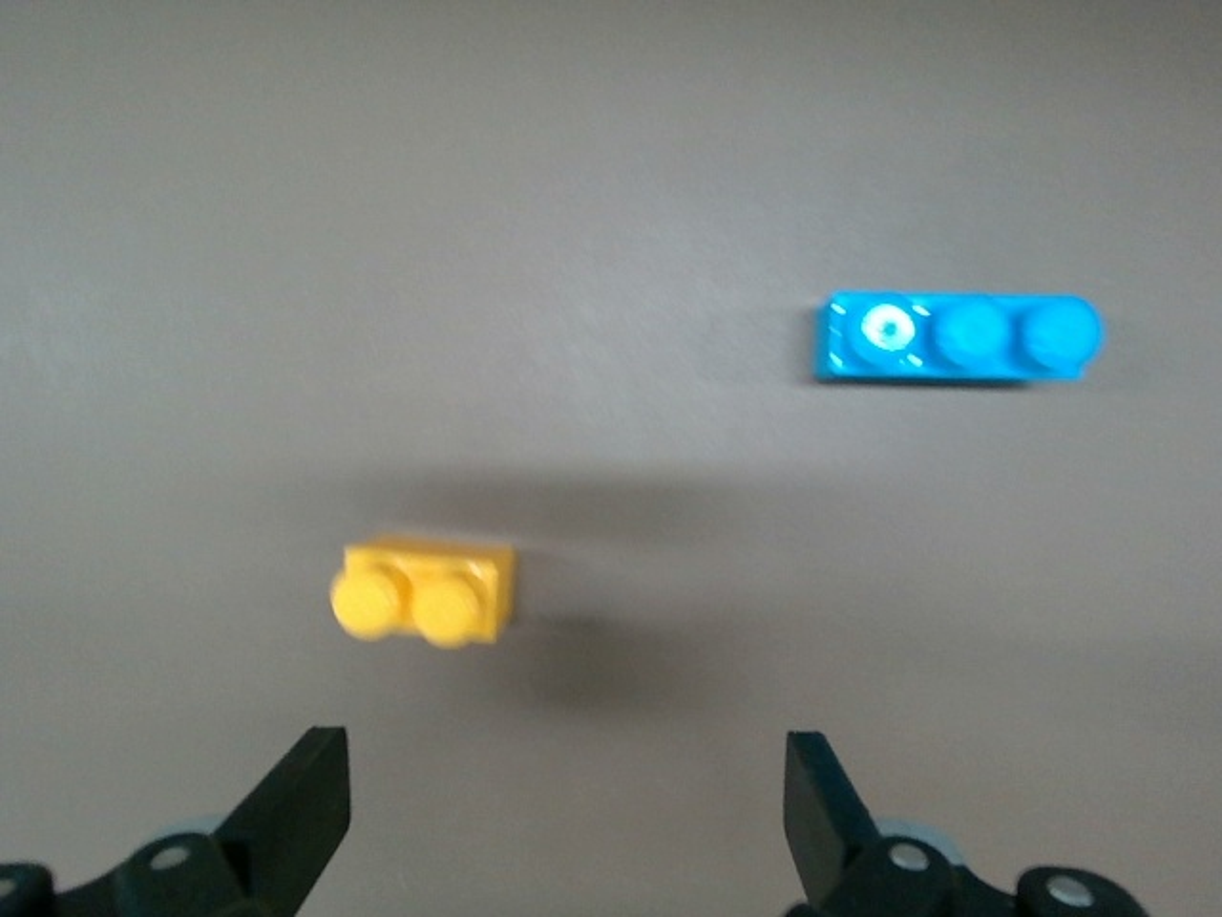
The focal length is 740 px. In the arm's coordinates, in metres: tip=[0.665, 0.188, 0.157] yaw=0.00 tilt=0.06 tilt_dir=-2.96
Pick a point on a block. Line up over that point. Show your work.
Block: pixel (969, 339)
Spot straight below the gripper: (617, 570)
Offset right in the picture ≈ 0.130 m
Offset up in the picture ≈ 0.095 m
Picture right, in the arm's axes = (cos(yaw), sin(yaw)) = (cos(0.00), sin(0.00)) = (1.000, 0.000)
Picture up, in the arm's axes = (-sin(yaw), cos(yaw)) = (0.000, 1.000)
Move = offset right · picture right + offset up · picture up = 0.130 · (1.000, 0.000) + 0.095 · (0.000, 1.000) = (0.130, 0.095) m
New position = tip + move = (0.665, 0.188) + (0.130, 0.095) = (0.795, 0.283) m
Distance to move = √(0.130² + 0.095²) = 0.161 m
Lined up before moving (within 0.02 m)? 0.161 ≥ 0.02, so no
